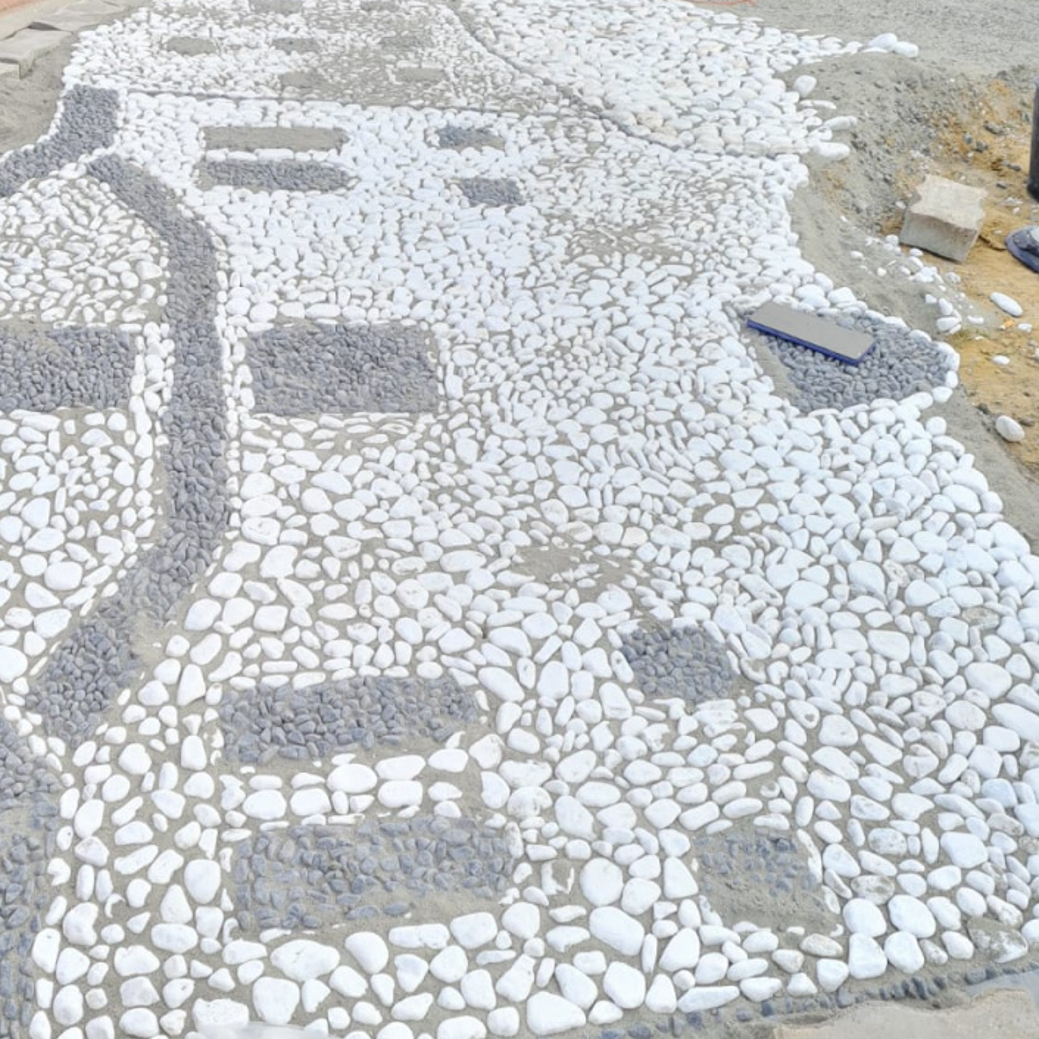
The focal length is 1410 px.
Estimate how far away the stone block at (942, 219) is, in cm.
427.0
